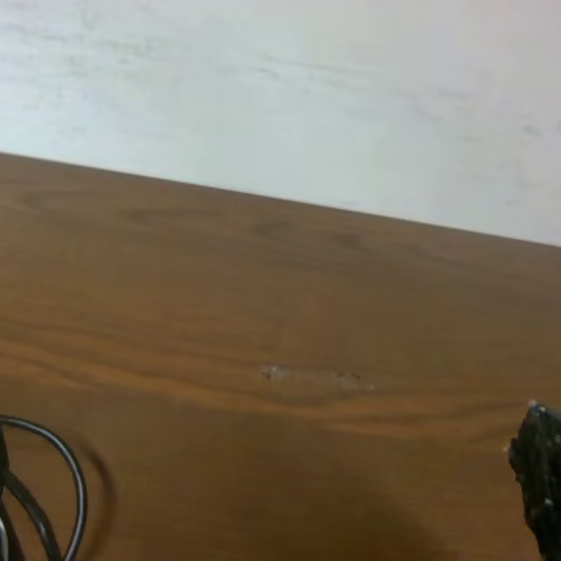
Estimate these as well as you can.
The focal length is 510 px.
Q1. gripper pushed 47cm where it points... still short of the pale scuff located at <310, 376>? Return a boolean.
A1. False

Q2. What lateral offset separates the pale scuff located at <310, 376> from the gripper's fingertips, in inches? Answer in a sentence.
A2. Lining my fingers up with the pale scuff located at <310, 376> takes a sideways move of 1.6in to the right.

